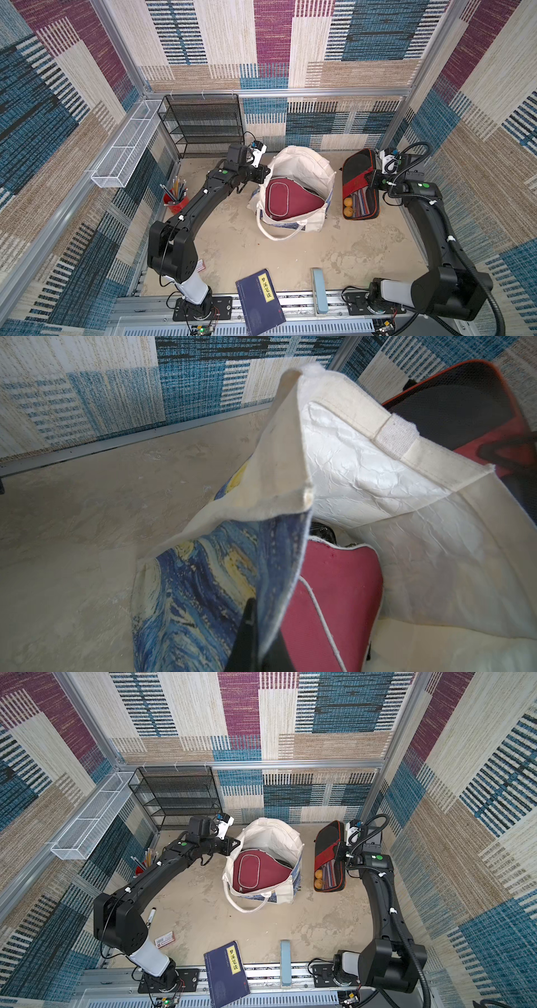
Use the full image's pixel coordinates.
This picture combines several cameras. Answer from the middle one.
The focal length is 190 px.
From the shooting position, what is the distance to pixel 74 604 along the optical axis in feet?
0.789

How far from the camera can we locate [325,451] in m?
0.198

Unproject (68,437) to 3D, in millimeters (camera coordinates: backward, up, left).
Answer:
(-322, 99, 328)

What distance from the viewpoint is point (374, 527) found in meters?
0.298

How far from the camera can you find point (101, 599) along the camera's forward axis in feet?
0.823

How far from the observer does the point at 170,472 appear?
36.0 centimetres

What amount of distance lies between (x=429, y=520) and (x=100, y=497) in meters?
0.480

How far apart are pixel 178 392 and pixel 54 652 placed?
41.8 cm

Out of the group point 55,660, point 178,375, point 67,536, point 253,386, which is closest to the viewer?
point 55,660

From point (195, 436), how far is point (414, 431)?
0.381m

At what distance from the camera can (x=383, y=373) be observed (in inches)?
22.22

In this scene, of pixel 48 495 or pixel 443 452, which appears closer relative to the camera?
pixel 443 452

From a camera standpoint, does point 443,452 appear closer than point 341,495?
Yes

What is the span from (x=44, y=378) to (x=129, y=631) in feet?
1.111

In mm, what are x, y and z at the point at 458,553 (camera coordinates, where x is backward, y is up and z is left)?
(-230, -63, -244)

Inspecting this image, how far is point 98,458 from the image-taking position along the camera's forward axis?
32.8cm

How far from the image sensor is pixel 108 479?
31.9 centimetres
